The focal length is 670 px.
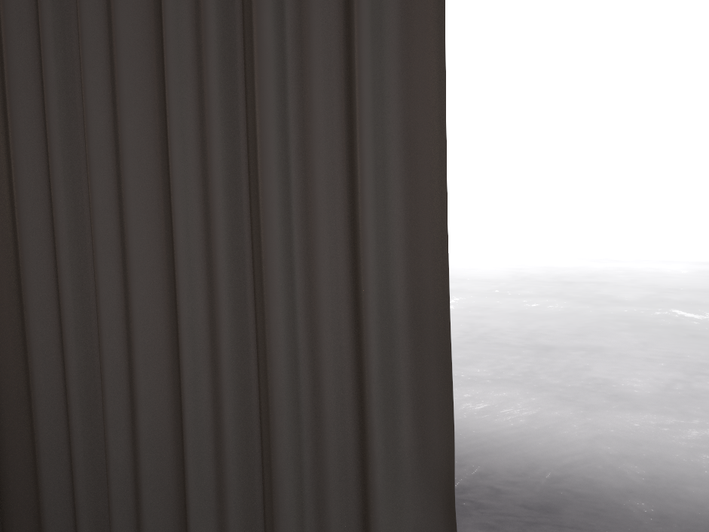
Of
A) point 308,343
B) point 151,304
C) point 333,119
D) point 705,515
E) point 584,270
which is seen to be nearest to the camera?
point 333,119

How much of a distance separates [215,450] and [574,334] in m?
3.55

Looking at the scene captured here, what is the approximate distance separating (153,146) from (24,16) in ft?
0.78

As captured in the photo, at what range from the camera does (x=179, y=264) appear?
2.42 ft

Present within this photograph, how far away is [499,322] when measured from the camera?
431 cm

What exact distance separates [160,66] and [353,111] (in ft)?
0.80

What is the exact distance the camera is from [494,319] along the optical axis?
441cm

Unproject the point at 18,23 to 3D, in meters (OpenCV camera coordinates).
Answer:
(-0.40, -0.29, 0.78)

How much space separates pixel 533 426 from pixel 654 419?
50 centimetres

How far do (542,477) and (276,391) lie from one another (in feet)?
5.75

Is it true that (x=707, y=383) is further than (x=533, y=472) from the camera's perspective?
Yes

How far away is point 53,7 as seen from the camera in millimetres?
766

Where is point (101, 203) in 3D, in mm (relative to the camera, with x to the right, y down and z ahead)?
(-290, -72, 761)

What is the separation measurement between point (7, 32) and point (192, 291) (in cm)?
39

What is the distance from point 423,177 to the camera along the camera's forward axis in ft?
2.04

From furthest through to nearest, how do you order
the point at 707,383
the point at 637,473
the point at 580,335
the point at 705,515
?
the point at 580,335, the point at 707,383, the point at 637,473, the point at 705,515

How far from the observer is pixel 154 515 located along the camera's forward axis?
2.64 ft

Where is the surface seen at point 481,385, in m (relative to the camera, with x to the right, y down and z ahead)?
(0.59, 0.55, 3.12)

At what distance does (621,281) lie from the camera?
5684 millimetres

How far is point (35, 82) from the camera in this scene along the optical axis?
0.80 m

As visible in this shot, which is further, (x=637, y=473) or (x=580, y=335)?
(x=580, y=335)

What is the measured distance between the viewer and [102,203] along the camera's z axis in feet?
2.50

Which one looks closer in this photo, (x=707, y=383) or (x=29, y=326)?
(x=29, y=326)
